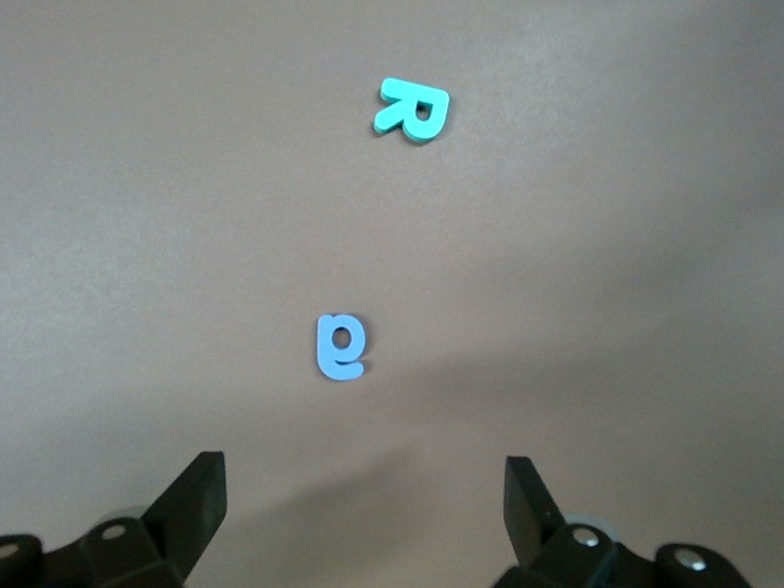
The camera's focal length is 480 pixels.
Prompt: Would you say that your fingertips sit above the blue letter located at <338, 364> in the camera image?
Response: No

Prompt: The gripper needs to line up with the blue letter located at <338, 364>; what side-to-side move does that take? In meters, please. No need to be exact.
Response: Left by 0.02m

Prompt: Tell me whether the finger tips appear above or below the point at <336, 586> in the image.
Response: Above

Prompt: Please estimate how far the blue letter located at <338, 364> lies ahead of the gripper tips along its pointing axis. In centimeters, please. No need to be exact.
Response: ~8cm

